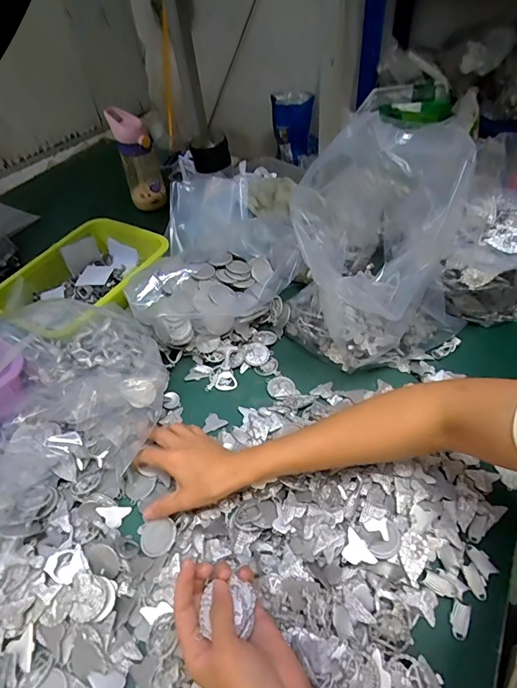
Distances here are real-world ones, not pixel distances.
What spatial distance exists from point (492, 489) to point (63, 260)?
0.73 meters

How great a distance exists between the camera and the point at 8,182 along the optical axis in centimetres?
188.5

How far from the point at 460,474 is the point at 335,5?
0.71m

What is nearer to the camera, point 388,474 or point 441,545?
point 441,545

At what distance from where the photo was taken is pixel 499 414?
0.32 metres

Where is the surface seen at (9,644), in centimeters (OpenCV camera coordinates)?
(-22.7, 27.3, 36.2)

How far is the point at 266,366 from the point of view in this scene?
0.57 metres

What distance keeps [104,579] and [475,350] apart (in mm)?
580

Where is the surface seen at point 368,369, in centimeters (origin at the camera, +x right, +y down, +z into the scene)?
(14.9, 3.4, 54.2)

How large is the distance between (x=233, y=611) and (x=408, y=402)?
22.5 cm

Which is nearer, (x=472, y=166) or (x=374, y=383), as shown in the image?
(x=472, y=166)

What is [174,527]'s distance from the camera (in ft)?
1.39

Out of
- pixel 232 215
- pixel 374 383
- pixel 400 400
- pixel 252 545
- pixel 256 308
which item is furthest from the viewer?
pixel 232 215

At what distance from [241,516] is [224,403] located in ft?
0.52

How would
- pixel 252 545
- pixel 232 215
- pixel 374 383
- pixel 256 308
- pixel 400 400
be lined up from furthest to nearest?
1. pixel 232 215
2. pixel 256 308
3. pixel 374 383
4. pixel 252 545
5. pixel 400 400

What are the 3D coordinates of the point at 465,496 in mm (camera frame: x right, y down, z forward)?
(218, 161, 418)

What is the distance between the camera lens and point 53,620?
371 mm

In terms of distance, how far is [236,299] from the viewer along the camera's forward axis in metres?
0.60

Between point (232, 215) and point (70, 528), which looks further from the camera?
point (232, 215)

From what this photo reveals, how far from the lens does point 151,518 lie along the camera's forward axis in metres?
0.43

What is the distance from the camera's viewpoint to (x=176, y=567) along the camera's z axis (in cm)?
39.1

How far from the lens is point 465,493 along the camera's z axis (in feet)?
1.38

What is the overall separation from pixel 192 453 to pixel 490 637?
31.3 centimetres
